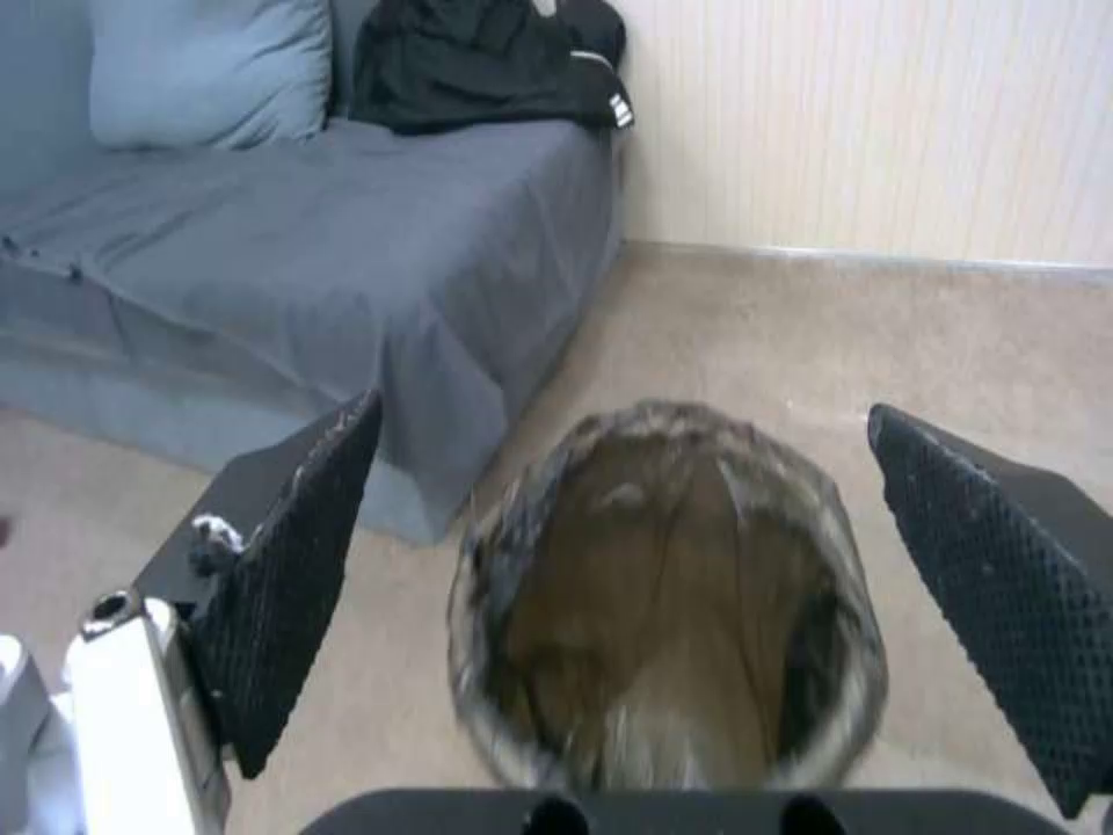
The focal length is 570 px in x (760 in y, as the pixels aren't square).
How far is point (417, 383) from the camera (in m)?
0.611
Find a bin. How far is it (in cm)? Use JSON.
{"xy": [492, 570], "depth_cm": 37.5}
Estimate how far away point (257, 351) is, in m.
0.674
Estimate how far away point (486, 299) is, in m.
0.695
